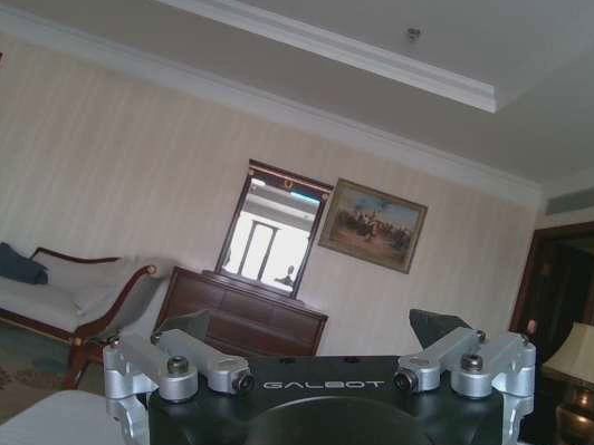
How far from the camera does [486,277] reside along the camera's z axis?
3772 mm

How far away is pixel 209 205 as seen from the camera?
3.665 metres

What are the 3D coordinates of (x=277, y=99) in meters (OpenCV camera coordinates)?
(-0.167, -1.045, 3.746)

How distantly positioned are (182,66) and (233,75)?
47.1cm

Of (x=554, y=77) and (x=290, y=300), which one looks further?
(x=290, y=300)

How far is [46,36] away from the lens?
12.117ft

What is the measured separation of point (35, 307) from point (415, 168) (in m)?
3.069

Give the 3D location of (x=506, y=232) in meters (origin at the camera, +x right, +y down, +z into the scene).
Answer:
(1.800, 0.086, 3.827)

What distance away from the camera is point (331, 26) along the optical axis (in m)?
2.702

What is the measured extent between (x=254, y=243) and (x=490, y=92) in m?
2.050

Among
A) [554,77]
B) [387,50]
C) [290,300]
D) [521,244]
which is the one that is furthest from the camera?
[521,244]

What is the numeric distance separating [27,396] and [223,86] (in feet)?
8.767

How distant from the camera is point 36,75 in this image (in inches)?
144.15

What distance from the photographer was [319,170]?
12.374 feet

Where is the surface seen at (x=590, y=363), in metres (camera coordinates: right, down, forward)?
(1.534, 0.737, 2.337)

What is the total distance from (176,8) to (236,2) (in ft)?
1.283

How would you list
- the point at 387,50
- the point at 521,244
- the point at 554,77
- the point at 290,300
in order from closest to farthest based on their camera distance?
the point at 554,77, the point at 387,50, the point at 290,300, the point at 521,244

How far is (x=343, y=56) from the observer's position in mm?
2830

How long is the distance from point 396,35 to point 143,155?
2.227m

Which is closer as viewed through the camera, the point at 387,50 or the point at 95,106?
the point at 387,50

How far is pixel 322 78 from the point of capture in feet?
10.381

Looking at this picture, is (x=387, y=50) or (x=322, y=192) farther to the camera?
(x=322, y=192)

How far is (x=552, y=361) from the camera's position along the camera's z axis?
98.64 inches
